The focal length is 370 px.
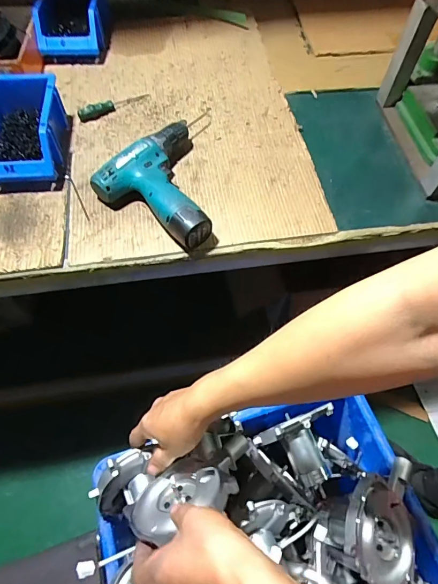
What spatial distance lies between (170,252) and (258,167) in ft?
0.67

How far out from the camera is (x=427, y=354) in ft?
0.84

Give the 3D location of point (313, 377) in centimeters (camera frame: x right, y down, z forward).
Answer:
(7.6, 6.9, 29.8)

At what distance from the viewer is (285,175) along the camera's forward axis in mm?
582

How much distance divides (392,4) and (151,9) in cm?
46.9

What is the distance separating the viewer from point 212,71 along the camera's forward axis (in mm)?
655

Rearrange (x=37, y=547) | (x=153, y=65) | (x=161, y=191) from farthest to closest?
(x=37, y=547) → (x=153, y=65) → (x=161, y=191)

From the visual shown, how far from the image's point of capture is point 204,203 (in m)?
0.56

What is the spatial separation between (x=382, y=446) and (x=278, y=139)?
50.0 cm

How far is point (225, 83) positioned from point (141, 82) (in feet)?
0.49

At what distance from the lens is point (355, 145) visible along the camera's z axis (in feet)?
2.02

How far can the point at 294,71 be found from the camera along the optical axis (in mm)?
682

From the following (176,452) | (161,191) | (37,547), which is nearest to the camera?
(176,452)

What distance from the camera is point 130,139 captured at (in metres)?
0.61

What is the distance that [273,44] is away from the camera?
0.67 metres

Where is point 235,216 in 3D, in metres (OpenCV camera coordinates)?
(0.025, -0.113, 0.553)

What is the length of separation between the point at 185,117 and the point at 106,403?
76.7cm

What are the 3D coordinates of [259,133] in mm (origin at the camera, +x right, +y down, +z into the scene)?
(68, -264, 614)

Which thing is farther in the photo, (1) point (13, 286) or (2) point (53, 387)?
(2) point (53, 387)

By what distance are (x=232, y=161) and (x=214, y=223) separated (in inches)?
4.80

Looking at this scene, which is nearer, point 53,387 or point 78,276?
point 78,276

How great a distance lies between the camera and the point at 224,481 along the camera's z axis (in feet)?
1.31

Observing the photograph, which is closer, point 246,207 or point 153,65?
point 246,207
